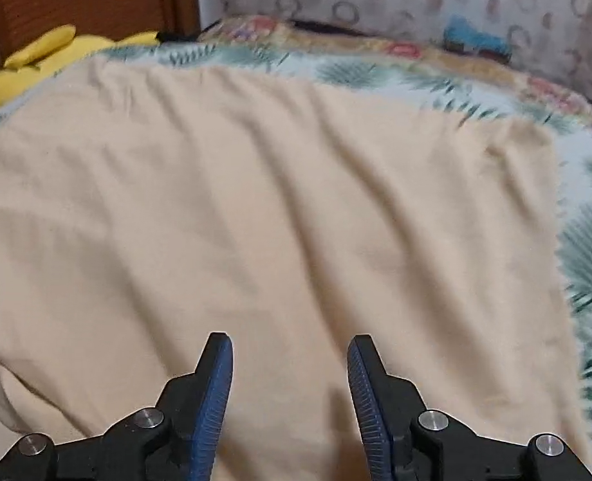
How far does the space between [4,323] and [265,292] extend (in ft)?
0.441

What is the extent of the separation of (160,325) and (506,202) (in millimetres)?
202

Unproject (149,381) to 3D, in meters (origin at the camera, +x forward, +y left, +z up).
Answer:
(0.145, 0.059, -0.057)

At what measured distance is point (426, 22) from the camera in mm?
1738

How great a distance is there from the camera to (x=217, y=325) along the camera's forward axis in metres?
0.164

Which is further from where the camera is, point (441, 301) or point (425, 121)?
point (425, 121)

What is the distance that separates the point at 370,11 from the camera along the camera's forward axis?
1.811 meters

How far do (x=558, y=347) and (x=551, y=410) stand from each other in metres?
0.034

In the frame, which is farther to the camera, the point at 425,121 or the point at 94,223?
the point at 425,121

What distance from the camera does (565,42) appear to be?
1463 mm

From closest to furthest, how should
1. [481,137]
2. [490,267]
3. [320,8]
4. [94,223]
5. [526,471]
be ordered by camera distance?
[526,471], [490,267], [94,223], [481,137], [320,8]

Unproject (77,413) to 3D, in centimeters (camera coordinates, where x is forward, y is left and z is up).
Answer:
(12.8, 8.5, -6.8)

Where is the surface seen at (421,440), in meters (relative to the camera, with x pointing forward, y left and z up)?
(0.072, -0.026, -0.042)

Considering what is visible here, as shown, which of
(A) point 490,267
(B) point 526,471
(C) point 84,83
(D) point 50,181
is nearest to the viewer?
(B) point 526,471

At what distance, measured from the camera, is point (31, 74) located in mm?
638

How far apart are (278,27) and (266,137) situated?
129.1 cm

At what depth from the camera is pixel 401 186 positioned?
0.740ft

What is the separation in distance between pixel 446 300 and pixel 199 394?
0.115 m

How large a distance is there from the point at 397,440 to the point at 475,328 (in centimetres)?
9.2

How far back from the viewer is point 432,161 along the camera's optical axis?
0.814 ft

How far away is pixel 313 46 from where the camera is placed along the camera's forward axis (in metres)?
1.229

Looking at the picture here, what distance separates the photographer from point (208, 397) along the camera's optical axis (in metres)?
0.087

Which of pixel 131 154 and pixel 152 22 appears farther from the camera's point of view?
pixel 152 22
